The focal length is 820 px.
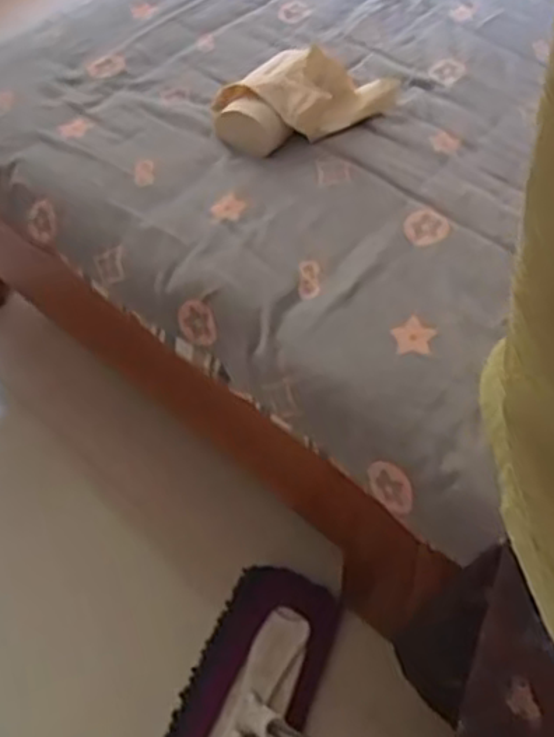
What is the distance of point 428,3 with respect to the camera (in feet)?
4.268

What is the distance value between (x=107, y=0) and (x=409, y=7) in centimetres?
51.3

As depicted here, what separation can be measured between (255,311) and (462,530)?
30.1cm

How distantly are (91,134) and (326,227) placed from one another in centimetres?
37.0

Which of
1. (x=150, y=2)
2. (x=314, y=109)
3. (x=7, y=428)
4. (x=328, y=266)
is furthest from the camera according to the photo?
(x=7, y=428)

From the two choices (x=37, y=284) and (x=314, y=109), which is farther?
(x=37, y=284)

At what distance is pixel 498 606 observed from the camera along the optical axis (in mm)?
606

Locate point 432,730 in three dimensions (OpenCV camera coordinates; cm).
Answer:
(19.2, 44.9, 114.0)

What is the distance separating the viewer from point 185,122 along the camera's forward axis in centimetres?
111.4

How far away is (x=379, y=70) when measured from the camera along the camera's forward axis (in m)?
1.183

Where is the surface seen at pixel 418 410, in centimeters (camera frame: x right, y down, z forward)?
(13.7, 3.7, 83.3)

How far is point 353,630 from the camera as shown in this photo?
1.178m

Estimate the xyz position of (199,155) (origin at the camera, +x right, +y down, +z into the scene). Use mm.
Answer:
(-103, -286, 1071)

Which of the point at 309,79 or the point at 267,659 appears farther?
the point at 267,659

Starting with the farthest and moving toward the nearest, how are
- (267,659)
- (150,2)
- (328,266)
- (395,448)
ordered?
(150,2), (267,659), (328,266), (395,448)

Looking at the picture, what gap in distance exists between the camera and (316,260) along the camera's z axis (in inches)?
37.11

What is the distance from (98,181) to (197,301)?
0.244 metres

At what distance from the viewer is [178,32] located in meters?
1.248

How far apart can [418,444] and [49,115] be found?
0.704 m

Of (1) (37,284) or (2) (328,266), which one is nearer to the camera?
(2) (328,266)

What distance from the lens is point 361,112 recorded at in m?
1.097

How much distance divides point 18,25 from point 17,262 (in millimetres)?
1503

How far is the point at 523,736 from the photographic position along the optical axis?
0.588 meters
